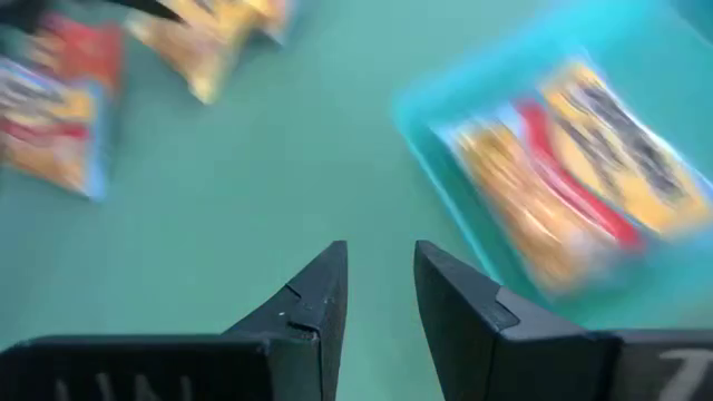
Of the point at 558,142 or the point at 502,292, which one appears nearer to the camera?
the point at 502,292

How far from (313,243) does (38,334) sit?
286 mm

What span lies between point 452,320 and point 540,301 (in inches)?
8.18

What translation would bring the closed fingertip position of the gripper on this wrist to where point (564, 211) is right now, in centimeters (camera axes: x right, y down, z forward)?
(12.2, -1.2, 12.1)

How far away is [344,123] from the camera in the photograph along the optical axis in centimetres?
33.7

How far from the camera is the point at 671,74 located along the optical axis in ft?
0.898

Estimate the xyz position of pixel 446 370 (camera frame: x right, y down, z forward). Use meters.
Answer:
(0.020, 0.038, 0.081)

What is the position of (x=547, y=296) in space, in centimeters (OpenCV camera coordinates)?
(13.2, 6.6, 24.8)

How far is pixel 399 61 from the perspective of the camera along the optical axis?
0.343 meters

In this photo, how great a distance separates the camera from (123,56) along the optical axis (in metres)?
0.447

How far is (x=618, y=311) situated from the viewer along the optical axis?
235 mm

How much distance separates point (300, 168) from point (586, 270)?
234 millimetres

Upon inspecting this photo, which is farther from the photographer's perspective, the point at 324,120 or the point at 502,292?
the point at 324,120

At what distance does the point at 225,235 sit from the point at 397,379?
0.190m

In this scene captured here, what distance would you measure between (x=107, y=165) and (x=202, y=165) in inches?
4.83

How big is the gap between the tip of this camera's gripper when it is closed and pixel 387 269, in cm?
17.8

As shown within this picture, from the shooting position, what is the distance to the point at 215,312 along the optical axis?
1.009ft

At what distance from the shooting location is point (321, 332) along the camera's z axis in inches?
2.52

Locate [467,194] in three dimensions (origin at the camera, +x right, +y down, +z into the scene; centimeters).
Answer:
(8.7, -0.5, 28.3)

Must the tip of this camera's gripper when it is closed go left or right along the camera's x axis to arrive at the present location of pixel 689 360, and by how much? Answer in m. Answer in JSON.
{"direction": "right", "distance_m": 0.023}

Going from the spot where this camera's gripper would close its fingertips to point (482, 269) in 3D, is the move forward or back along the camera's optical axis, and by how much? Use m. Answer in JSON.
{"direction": "forward", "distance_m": 0.156}

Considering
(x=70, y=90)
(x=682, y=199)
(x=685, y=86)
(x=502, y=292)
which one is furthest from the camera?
(x=70, y=90)

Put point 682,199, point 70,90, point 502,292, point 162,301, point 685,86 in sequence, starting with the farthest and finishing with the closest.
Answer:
point 70,90 > point 162,301 > point 685,86 > point 682,199 > point 502,292

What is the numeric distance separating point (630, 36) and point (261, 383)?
377 mm

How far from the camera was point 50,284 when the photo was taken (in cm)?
36.0

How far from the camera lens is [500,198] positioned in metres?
0.241

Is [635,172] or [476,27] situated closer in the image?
[635,172]
